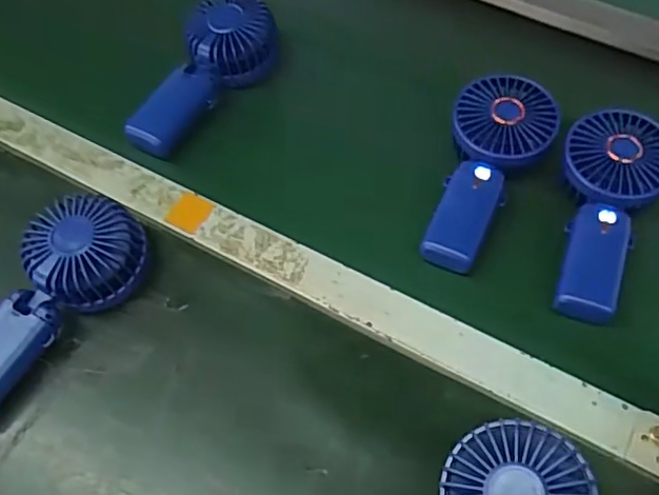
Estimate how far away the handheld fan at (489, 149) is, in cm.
50.1
